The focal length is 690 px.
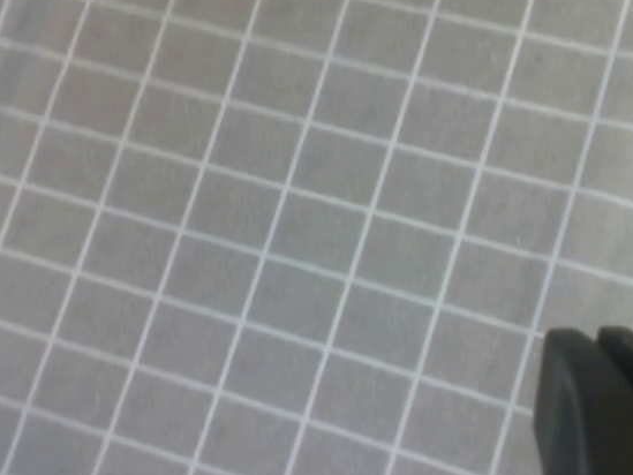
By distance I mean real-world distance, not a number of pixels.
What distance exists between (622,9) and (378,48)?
0.129 metres

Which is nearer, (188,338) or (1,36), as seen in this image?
(188,338)

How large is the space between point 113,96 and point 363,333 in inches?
7.63

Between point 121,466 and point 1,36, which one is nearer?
point 121,466

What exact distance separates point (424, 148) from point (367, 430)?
0.151 metres

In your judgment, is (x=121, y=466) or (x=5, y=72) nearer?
(x=121, y=466)

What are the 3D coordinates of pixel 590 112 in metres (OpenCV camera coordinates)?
(0.143, -0.065, 0.364)

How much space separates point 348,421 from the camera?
13.85 inches

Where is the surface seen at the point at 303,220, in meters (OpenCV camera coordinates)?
(-0.007, -0.009, 0.372)

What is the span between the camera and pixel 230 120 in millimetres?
386

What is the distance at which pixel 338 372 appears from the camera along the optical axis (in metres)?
0.356

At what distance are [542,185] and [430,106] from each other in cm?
7.2

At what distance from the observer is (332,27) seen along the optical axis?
0.389 m

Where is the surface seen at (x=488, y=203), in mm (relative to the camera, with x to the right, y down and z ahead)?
(90, -18, 362)

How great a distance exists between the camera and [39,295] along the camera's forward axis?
1.249 ft

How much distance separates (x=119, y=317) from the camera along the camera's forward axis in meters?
0.374

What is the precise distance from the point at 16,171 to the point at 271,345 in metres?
0.175

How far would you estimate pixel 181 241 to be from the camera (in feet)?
1.238

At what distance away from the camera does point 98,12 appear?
0.406 m

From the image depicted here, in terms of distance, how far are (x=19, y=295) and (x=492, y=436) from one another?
261mm

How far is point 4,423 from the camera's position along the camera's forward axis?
1.218 ft
